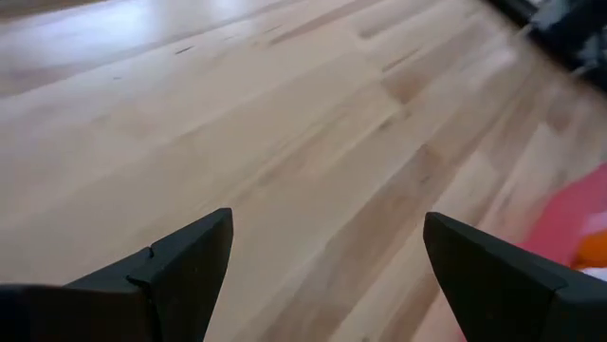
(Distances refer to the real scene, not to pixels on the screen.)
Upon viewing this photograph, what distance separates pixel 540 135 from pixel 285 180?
355 mm

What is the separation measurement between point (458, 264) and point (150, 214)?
0.624 feet

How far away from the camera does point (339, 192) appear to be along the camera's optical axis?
26.0 cm

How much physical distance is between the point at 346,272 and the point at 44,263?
0.190 m

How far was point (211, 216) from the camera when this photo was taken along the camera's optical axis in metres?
0.099

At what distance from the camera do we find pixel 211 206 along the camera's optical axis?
0.221 m

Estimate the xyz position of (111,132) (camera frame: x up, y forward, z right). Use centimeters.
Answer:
(3.0, 22.5, -14.3)

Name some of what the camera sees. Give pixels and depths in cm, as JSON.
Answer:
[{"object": "tray", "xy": [579, 218], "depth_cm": 24.0}]

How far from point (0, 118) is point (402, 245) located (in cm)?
30.6

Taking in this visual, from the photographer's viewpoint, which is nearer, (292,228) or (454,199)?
(292,228)

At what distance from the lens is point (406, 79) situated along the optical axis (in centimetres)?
36.3

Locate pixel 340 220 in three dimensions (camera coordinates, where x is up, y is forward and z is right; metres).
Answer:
(-0.038, 0.247, 0.028)

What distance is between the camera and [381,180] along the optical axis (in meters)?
0.279

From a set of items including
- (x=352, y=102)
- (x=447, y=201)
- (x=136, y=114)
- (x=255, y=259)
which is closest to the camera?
(x=255, y=259)

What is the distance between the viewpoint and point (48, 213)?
188 millimetres

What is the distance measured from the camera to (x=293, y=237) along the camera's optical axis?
0.228 m

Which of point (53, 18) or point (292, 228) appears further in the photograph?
point (53, 18)

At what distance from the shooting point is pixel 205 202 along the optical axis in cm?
22.1
